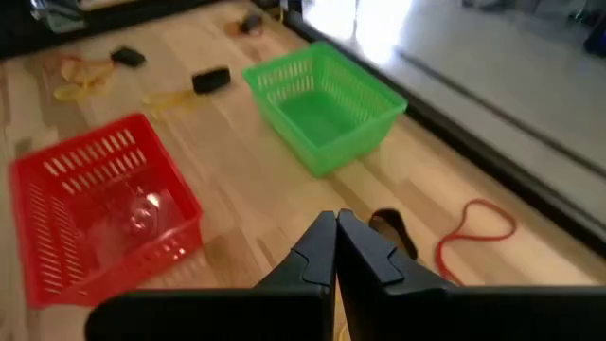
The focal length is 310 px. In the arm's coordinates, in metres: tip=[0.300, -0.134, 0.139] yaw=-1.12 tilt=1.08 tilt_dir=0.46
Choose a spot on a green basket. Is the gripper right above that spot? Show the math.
Green basket: at (331, 109)
Spot straight below the gripper: (328, 334)
Error right in the image ≈ 0.013 m
Error up in the image ≈ 0.250 m
Image right, in the arm's axes = (cos(yaw), sin(yaw)) = (cos(-1.12), sin(-1.12)) = (0.436, -0.900)
Image up, in the arm's axes = (-sin(yaw), cos(yaw)) = (0.900, 0.436)
Move = error right * image right + error up * image up = 0.013 * (0.436, -0.900) + 0.250 * (0.900, 0.436) = (0.231, 0.097) m
Target = tip + move = (0.300, -0.134) + (0.231, 0.097) = (0.531, -0.037) m
Distance to move = sqrt(0.231^2 + 0.097^2) = 0.251 m
Lined up (within 0.02 m)? 0.251 >= 0.02, so no
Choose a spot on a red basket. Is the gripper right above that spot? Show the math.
Red basket: at (108, 212)
Spot straight below the gripper: (328, 334)
Error right in the image ≈ -0.205 m
Error up in the image ≈ 0.102 m
Image right, in the arm's axes = (cos(yaw), sin(yaw)) = (cos(-1.12), sin(-1.12)) = (0.436, -0.900)
Image up, in the arm's axes = (-sin(yaw), cos(yaw)) = (0.900, 0.436)
Move = error right * image right + error up * image up = -0.205 * (0.436, -0.900) + 0.102 * (0.900, 0.436) = (0.002, 0.229) m
Target = tip + move = (0.300, -0.134) + (0.002, 0.229) = (0.302, 0.095) m
Distance to move = sqrt(0.002^2 + 0.229^2) = 0.229 m
Lined up (within 0.02 m)? 0.229 >= 0.02, so no
